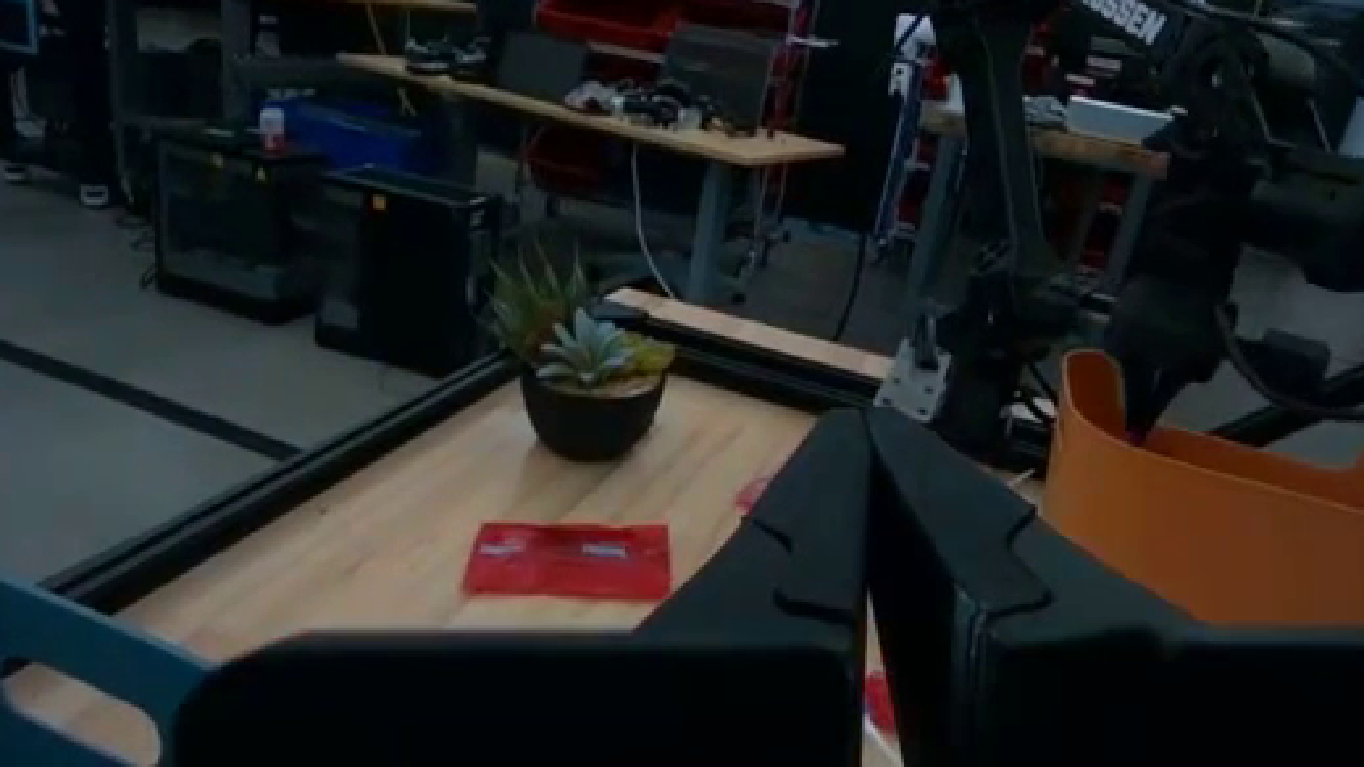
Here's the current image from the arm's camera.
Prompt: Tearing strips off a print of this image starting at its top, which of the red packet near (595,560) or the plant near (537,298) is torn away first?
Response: the plant

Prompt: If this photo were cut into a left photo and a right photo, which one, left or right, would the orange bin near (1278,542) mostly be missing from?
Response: left

